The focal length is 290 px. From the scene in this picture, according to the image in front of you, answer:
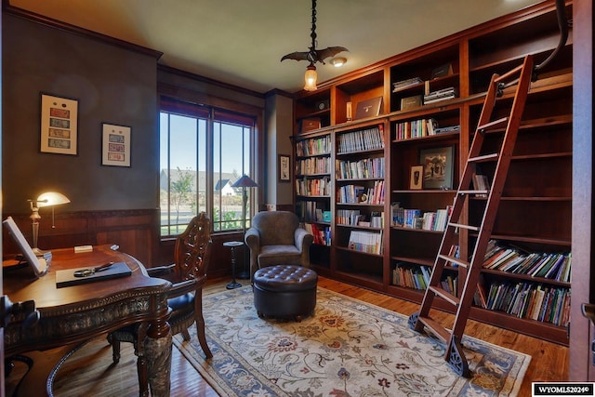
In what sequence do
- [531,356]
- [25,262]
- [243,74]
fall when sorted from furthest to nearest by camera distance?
[243,74] > [531,356] > [25,262]

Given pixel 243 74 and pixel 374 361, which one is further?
pixel 243 74

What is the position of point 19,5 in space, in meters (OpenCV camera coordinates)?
(-2.30, -1.60, 2.41)

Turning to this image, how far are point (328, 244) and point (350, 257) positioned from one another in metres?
0.39

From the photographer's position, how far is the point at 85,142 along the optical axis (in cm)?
279

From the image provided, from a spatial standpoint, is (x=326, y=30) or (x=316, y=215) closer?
(x=326, y=30)

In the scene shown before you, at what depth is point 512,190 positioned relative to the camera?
9.06 ft

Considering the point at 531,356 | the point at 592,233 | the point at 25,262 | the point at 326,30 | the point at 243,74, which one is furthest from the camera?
the point at 243,74

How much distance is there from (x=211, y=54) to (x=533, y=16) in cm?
300

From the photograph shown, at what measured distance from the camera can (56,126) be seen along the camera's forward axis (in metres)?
2.63

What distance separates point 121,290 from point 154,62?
2.76 m

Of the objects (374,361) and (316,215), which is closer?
(374,361)

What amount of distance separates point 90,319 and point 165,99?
2955mm

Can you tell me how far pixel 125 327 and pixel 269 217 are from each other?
7.71 ft

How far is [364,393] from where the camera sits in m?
1.73

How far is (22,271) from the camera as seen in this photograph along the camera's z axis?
66.1 inches

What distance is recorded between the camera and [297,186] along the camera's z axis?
4527mm

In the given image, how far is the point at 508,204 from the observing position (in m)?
2.82

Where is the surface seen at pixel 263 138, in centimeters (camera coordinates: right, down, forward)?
(-52, -91, 446)

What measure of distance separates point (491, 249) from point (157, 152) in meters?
3.60

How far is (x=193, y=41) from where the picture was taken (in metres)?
2.93

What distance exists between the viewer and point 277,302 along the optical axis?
8.45 feet

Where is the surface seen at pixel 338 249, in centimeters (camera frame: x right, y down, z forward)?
(56, 70, 397)
